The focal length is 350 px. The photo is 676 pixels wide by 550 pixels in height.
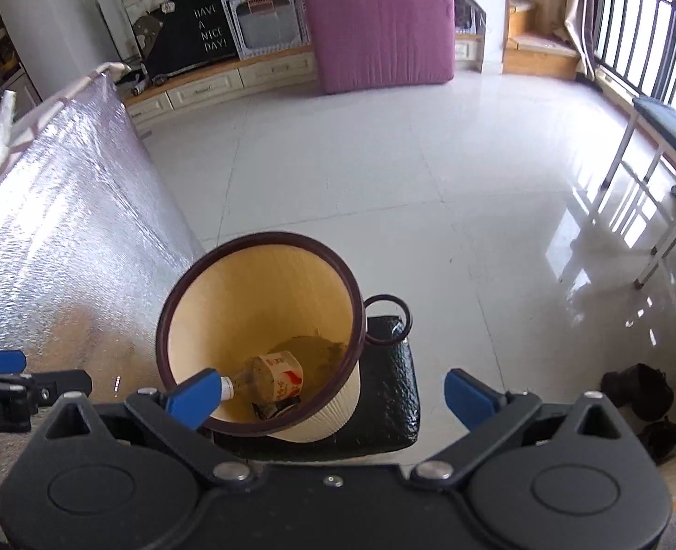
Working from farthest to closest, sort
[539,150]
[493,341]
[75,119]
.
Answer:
[539,150] > [493,341] > [75,119]

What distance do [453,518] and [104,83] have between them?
0.631m

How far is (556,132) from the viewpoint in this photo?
4.404 ft

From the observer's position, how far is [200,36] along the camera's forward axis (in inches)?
60.50

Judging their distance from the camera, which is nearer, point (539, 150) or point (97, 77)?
point (97, 77)

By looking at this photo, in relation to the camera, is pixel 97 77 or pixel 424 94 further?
pixel 424 94

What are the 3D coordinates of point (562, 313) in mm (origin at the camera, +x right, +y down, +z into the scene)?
(652, 106, 847)

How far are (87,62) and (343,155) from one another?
187.9cm

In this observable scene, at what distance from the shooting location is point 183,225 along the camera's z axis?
0.659 metres

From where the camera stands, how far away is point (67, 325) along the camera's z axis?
0.314m

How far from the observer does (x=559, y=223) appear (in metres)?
1.030

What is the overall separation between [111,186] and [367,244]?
30.75 inches

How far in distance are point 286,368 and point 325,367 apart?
12.8cm

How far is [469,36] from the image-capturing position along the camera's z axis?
5.154 ft

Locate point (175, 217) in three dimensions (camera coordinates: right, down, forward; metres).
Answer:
(-0.322, -0.115, 0.624)

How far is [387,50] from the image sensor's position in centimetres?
147.3

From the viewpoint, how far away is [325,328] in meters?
0.587
